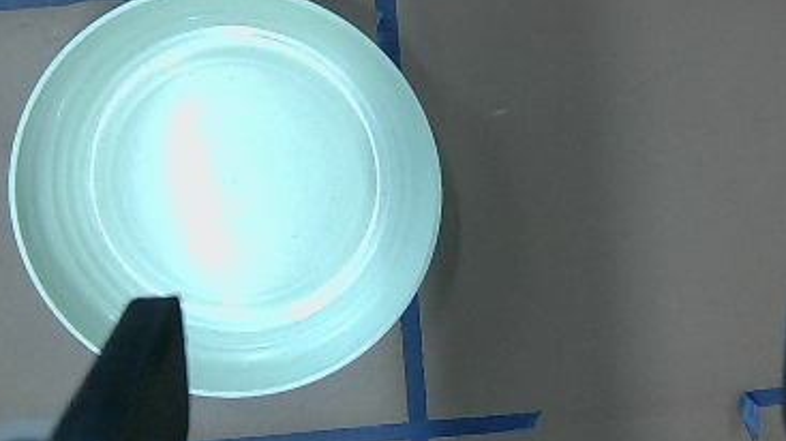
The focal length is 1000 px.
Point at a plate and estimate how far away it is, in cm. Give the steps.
Location: (225, 150)
Opposite edges: (29, 104), (424, 269)
Size in the image = √((424 - 29)² + (269 - 104)²) = 428 px
Actual size ≈ 19.8 cm
Depth = focal length × actual size / size in the image = 1000 × 19.8 / 428 = 46.3 cm
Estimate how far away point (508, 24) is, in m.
0.476
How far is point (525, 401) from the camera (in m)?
0.515
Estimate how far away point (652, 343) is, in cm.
51.1
